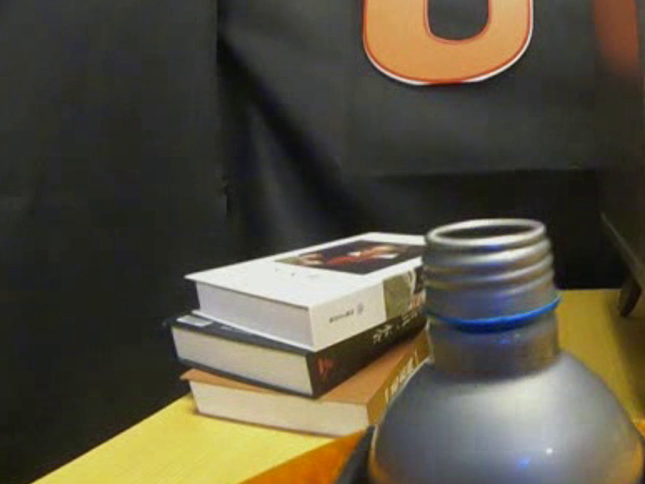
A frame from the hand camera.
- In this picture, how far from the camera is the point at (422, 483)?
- I'd say 10.0 cm.
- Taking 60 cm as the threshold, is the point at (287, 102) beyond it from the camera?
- yes
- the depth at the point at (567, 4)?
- It's about 63.2 cm away.
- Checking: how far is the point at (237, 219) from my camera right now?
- The depth is 88.1 cm.
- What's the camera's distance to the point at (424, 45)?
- That's 72.5 cm.
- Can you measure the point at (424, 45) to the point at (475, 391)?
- Just about 72.7 cm.
